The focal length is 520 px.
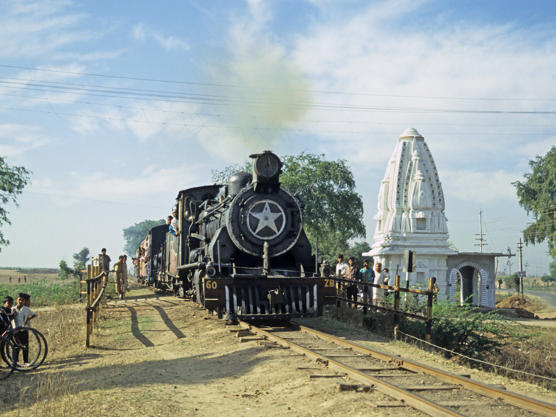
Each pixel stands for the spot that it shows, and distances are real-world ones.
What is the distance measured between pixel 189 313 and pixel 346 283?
5.13 meters

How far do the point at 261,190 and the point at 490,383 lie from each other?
6346 mm

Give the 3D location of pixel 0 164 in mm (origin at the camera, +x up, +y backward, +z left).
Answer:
(3023, -35919, 19007)

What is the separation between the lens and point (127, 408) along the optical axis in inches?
216

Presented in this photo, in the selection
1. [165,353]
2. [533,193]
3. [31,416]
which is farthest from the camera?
[533,193]

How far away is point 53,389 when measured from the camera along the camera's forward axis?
6.28 meters

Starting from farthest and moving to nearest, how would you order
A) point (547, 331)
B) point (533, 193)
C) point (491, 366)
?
point (533, 193) → point (547, 331) → point (491, 366)

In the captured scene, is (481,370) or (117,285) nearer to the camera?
(481,370)

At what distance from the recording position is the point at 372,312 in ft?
45.0

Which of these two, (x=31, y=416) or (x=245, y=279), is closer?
(x=31, y=416)

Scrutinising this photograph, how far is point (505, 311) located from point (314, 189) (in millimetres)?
13729

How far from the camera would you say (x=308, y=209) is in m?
33.7

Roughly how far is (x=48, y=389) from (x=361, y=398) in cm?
380

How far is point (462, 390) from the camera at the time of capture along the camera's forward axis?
594cm

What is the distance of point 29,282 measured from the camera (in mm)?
60936

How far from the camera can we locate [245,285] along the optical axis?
10.7 m

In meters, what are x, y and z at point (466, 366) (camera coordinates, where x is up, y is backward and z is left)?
(-2.68, -8.69, -3.18)

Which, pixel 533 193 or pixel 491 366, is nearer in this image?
pixel 491 366

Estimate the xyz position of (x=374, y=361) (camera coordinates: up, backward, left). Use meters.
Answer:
(-2.25, -7.57, -1.42)

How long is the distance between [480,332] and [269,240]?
6.25 m

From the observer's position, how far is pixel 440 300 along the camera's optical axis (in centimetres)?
1380

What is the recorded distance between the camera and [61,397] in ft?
19.7

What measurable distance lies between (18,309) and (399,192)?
23295 mm
